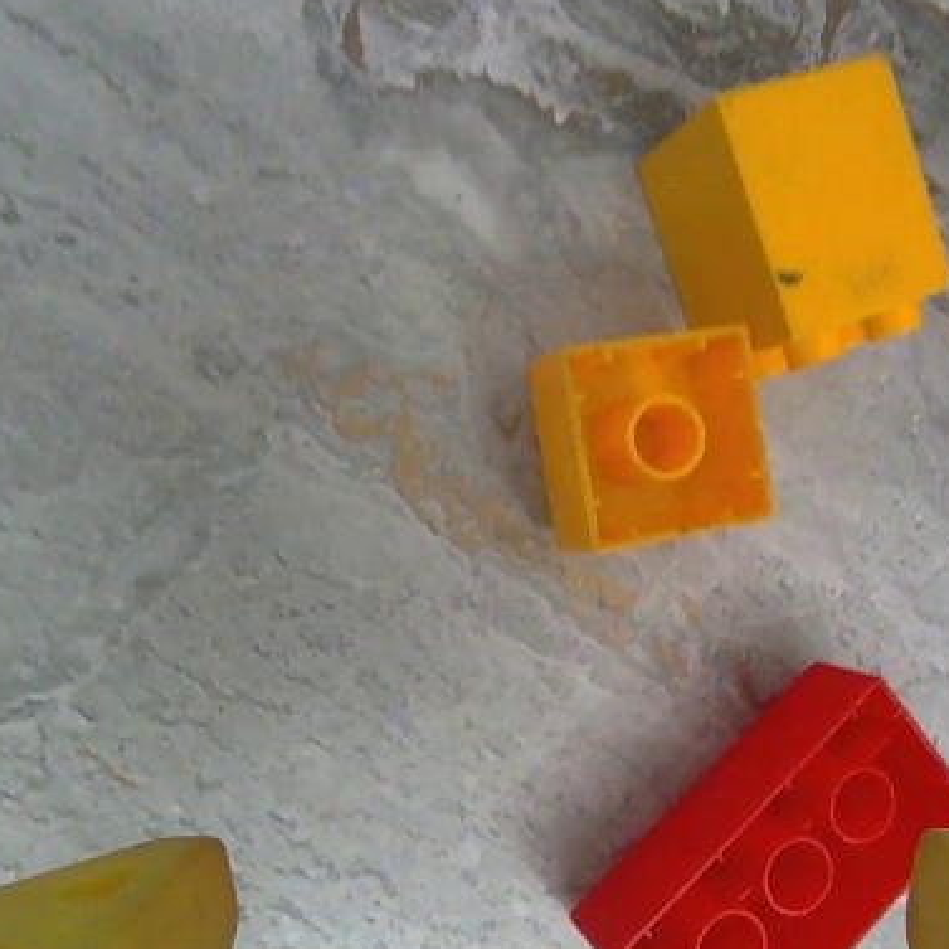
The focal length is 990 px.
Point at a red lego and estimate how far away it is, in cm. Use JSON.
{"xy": [779, 862], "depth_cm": 16.3}
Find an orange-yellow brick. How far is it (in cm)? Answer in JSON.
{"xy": [650, 429], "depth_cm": 15.9}
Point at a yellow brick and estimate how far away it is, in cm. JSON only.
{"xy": [796, 220], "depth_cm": 14.9}
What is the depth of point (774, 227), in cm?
14.8
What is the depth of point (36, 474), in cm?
14.6
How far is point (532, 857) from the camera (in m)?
0.169
